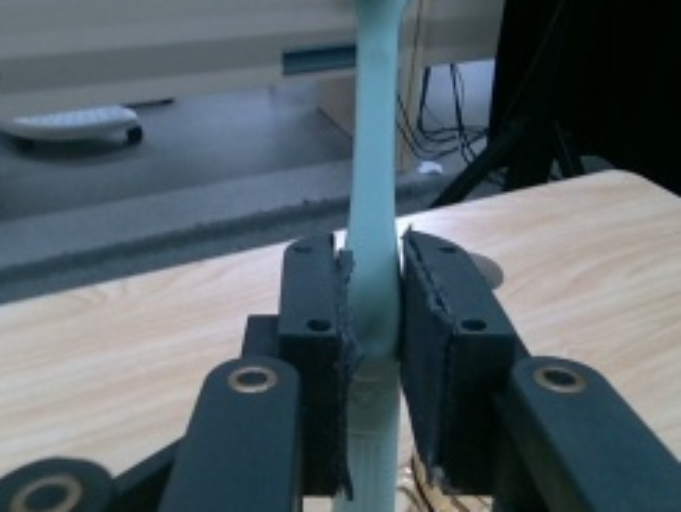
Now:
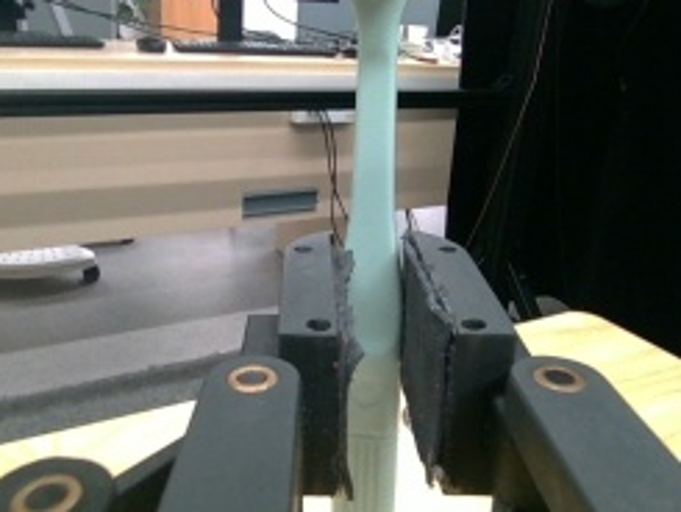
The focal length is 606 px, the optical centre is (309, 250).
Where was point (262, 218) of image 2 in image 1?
[302, 75]
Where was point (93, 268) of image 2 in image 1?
[136, 129]
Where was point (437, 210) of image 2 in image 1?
[485, 63]
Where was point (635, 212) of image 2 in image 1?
out of view
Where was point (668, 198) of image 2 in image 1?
out of view
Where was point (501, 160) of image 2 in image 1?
[557, 8]
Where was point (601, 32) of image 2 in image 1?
out of view
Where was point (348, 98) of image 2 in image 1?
out of view
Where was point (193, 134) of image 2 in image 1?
out of view
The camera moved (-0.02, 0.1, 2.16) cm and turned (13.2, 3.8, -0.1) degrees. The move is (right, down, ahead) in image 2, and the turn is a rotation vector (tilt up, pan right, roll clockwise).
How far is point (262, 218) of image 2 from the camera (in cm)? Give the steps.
In image 1: (302, 75)
Lens distortion: small
Corrected for the turn = (302, 75) rotated by (-13.2, -3.8, 0.1) degrees = (263, 219)
Shift in x = 263 - 262 = 1 px, too small to triangulate
Estimated depth ≈ 153.7 cm
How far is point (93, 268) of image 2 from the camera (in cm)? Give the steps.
In image 1: (136, 129)
Lens distortion: small
Corrected for the turn = (136, 129) rotated by (-13.2, -3.8, 0.1) degrees = (95, 269)
Shift in x = 95 - 93 = 2 px, too small to triangulate
Estimated depth ≈ 190.5 cm
